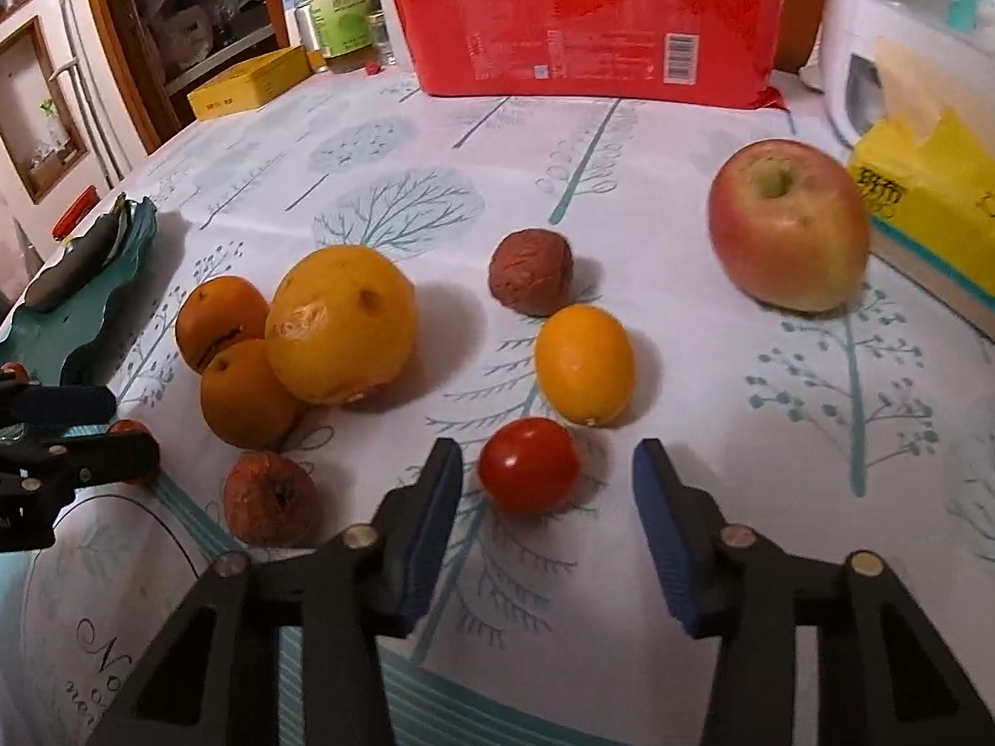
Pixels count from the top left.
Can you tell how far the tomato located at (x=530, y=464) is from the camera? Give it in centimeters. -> That's 11 cm.
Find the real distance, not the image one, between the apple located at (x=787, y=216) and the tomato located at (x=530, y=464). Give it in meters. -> Just about 0.11 m.
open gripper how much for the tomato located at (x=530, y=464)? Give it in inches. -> About 1 in across.
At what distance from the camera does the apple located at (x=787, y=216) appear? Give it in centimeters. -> I'd estimate 13 cm.
